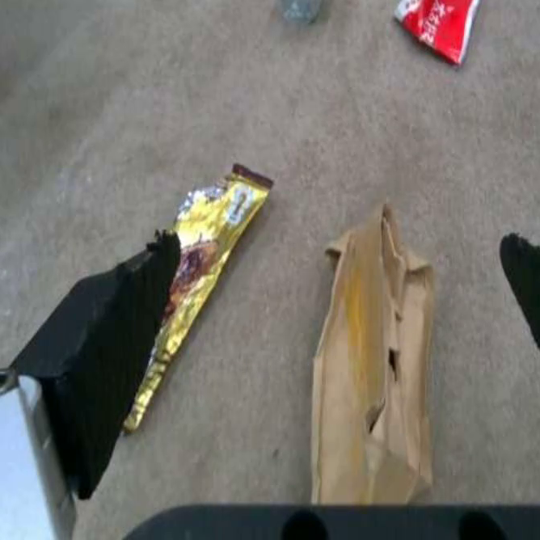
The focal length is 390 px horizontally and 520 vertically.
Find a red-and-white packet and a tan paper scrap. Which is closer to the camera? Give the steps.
Red-and-white packet: pixel (440, 6), depth ≈ 50.5 cm
Tan paper scrap: pixel (373, 378), depth ≈ 25.9 cm
Compare the depths: 25.9 < 50.5
Answer: tan paper scrap
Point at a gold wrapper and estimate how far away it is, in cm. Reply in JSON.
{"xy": [204, 256], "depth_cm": 35.9}
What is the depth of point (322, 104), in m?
0.460
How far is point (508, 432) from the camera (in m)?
0.289
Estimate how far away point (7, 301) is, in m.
0.364
